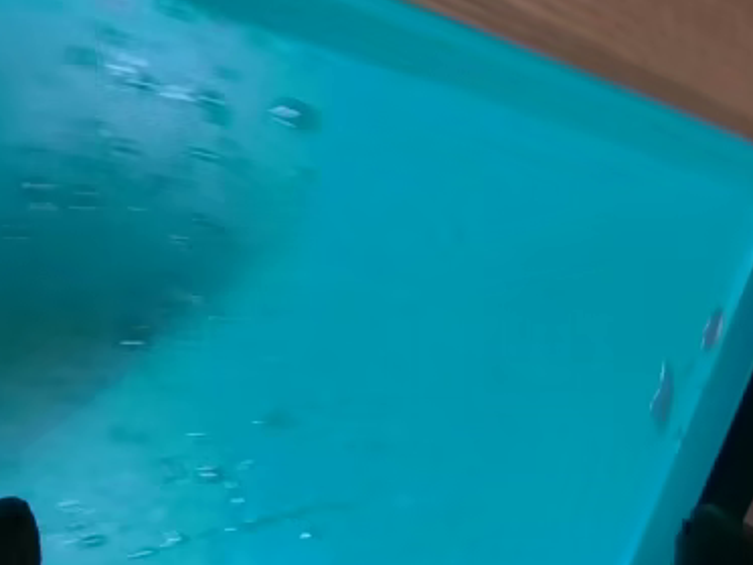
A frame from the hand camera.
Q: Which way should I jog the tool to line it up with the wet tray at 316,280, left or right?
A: For the wet tray at 316,280, it's left.
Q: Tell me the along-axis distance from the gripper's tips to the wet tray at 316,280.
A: Estimated 11.8 cm.
